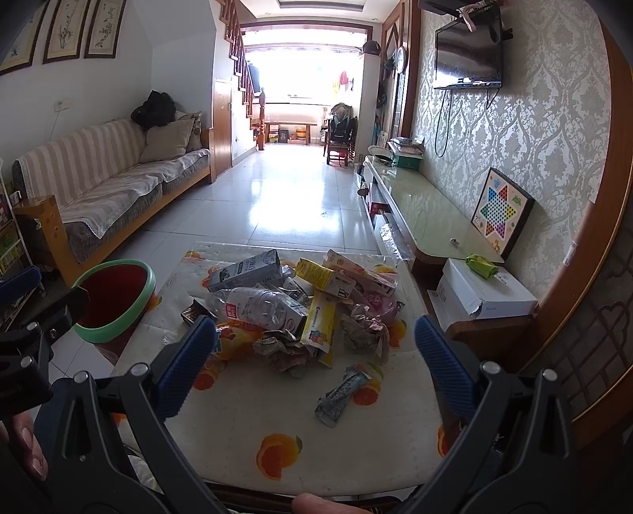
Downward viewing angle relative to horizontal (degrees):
34 deg
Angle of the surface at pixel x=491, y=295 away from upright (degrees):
84 deg
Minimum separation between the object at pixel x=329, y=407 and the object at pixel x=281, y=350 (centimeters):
5.0 cm
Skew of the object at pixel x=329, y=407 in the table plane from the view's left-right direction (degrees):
54 deg
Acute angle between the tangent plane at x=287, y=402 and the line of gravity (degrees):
90 deg
